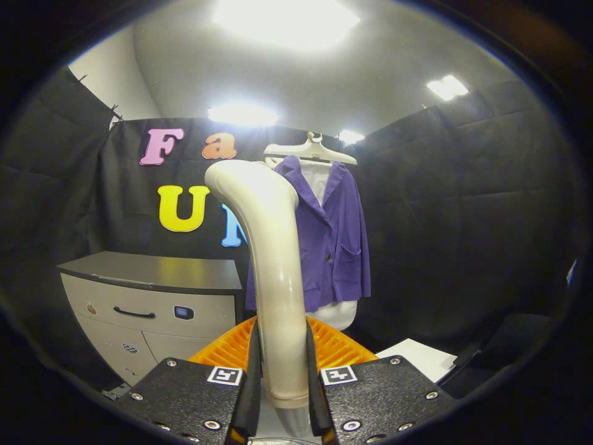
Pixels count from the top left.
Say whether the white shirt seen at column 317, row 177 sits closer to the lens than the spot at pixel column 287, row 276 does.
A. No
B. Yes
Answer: A
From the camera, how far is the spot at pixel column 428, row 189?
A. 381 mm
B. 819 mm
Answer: B
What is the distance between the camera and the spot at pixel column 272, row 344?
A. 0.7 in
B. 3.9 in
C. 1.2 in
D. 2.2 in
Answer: B
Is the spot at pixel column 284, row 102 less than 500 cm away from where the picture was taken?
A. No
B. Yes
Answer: B
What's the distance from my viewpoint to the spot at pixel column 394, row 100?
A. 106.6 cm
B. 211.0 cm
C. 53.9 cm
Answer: B
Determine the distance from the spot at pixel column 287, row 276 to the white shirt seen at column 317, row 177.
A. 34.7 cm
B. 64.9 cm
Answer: B
